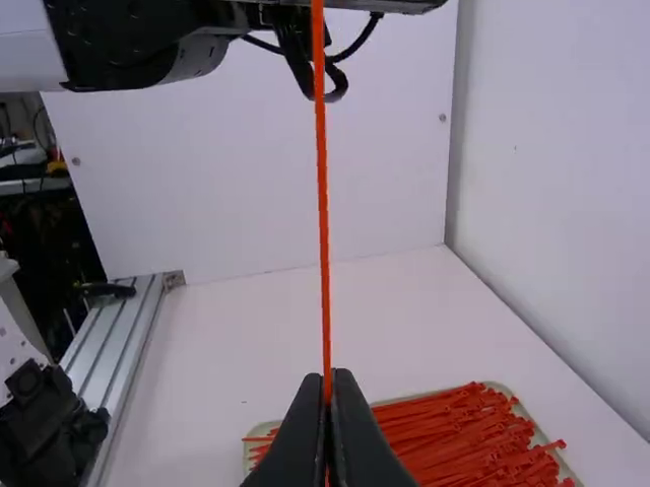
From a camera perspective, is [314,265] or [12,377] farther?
[314,265]

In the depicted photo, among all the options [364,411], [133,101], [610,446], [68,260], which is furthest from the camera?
[68,260]

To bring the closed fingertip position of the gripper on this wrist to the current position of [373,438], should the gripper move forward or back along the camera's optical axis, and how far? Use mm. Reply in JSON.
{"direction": "back", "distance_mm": 33}

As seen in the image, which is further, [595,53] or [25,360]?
[595,53]

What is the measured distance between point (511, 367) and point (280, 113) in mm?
603

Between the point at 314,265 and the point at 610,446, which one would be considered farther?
the point at 314,265

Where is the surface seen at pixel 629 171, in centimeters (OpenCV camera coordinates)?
(37.2, -9.4, 48.4)

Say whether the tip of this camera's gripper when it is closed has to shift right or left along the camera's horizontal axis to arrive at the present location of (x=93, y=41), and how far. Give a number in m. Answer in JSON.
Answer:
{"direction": "left", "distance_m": 0.107}

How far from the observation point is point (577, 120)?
21.70 inches

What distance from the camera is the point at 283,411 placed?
56.5 centimetres

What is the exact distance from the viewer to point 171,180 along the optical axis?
0.785m

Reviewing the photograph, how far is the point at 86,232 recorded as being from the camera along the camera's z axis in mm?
1548

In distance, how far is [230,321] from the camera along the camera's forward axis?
76.0 cm

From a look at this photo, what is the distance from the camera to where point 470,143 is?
836 mm

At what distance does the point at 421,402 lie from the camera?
0.551 m

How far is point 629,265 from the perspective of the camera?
50.2 cm

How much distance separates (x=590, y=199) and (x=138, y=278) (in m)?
0.841

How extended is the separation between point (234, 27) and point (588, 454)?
583 mm

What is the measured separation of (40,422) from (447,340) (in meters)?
0.562

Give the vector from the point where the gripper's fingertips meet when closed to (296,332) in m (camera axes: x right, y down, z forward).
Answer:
(-0.055, 0.117, 0.623)

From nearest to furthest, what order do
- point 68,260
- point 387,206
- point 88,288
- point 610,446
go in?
point 610,446, point 88,288, point 387,206, point 68,260

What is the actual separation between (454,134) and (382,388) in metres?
0.576

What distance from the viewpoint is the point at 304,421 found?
0.068 m

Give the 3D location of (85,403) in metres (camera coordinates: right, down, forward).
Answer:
(-0.337, 0.217, 0.552)

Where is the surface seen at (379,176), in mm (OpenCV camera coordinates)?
(115, -157, 868)

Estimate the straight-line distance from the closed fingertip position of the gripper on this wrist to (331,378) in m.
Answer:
0.012

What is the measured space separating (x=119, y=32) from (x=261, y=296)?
26.76 inches
